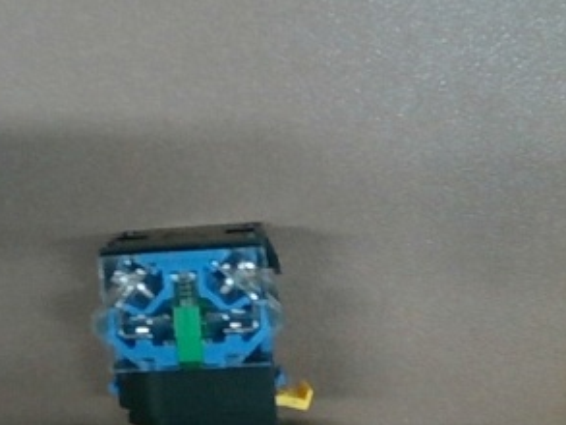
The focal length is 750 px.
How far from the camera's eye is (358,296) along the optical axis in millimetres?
172

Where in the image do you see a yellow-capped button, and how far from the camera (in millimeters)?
[192, 396], 146 millimeters

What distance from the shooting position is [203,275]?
145 millimetres

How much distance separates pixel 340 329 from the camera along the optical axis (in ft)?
0.569

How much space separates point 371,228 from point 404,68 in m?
0.036

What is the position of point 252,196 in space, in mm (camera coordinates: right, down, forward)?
(-7, -4, 168)

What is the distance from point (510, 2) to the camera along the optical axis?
0.539 ft

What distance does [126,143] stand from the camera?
0.165 meters

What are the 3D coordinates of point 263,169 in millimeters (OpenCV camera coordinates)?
(-5, -10, 168)

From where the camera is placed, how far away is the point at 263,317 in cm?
14.7

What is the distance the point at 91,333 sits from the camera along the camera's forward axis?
171mm

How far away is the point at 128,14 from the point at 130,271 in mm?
58

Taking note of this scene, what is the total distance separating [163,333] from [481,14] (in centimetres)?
9.5

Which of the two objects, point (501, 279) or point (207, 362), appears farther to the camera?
point (501, 279)

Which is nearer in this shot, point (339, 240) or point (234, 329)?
point (234, 329)

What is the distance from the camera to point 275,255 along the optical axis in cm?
16.0

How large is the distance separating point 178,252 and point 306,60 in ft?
0.171
